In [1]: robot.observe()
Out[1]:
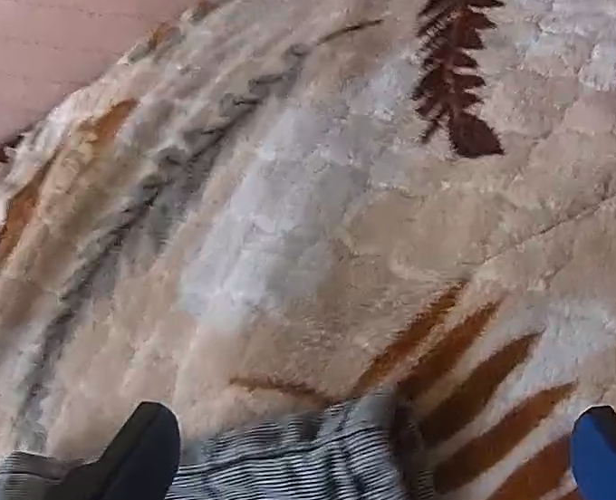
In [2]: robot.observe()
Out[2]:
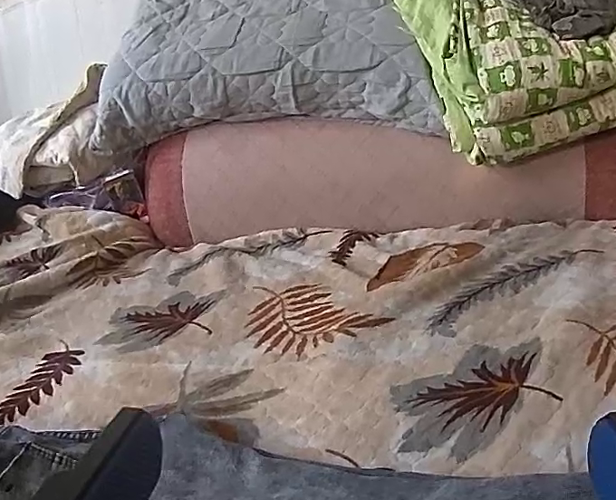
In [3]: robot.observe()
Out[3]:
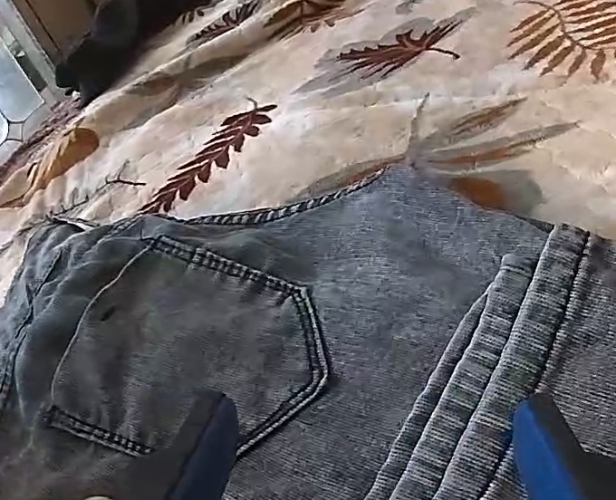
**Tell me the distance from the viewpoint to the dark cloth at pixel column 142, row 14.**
827 mm

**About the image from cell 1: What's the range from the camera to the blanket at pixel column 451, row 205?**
191 mm

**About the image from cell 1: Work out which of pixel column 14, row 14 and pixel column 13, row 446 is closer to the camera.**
pixel column 13, row 446

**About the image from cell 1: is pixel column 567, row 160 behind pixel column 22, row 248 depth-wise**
no

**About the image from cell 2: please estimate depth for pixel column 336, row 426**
456 mm

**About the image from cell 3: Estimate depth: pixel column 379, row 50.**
466 mm

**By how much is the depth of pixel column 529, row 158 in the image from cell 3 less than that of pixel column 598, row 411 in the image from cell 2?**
125 mm

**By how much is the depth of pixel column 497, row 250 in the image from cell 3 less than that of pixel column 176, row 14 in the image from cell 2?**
664 mm

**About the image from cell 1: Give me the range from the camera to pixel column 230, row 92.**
292 mm

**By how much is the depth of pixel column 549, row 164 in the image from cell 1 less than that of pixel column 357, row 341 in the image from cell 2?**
376 mm

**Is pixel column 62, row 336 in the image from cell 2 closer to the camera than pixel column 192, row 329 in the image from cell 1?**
no

